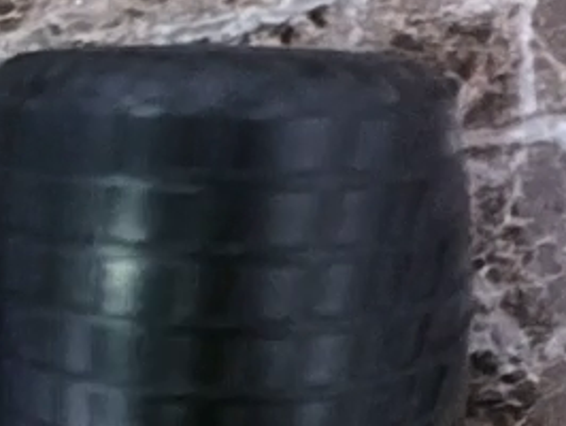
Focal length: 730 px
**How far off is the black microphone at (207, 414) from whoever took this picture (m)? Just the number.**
0.047

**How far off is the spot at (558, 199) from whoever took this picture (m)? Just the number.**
0.083

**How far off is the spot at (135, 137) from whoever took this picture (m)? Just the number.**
0.045

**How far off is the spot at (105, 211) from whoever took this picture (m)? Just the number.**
0.046

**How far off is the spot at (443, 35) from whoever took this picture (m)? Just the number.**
0.079

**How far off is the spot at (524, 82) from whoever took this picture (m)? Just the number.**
0.080

